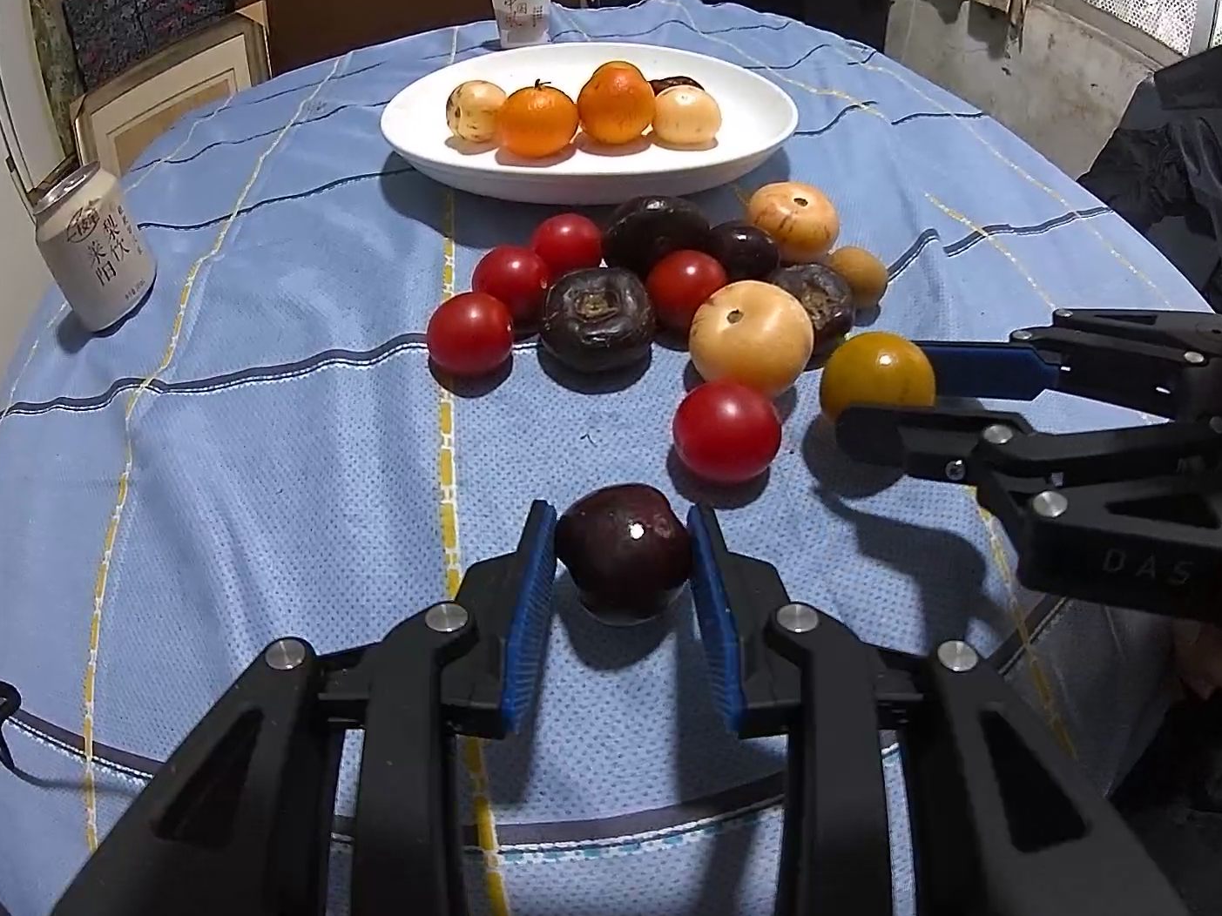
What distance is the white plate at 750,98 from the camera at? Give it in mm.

About 327 mm

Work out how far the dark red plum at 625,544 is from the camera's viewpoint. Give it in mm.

About 107 mm

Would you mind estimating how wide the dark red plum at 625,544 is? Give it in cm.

About 3 cm

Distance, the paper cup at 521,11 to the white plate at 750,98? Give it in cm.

About 31 cm

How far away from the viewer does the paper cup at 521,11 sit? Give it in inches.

About 18 in

